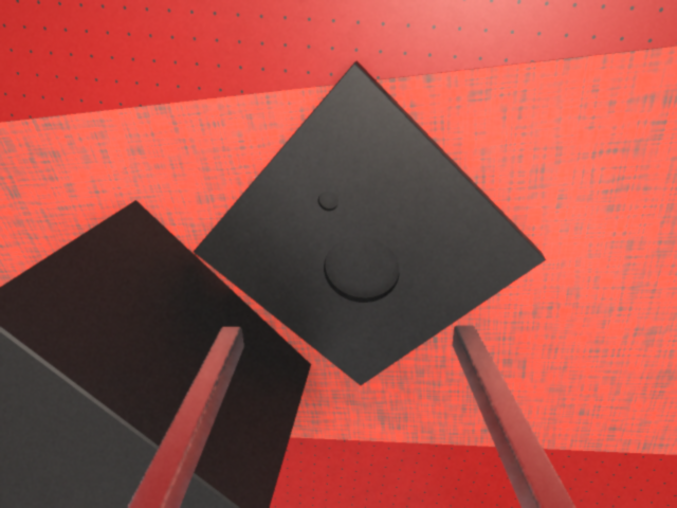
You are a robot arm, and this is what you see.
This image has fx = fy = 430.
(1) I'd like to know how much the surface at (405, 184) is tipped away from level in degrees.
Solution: 0
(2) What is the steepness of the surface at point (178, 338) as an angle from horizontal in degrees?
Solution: 90
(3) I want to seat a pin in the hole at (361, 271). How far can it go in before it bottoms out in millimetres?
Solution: 4
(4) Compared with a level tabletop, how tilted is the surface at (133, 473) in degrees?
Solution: 0
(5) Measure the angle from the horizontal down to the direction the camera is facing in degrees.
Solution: 61
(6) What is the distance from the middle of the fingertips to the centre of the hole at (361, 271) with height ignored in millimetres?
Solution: 4
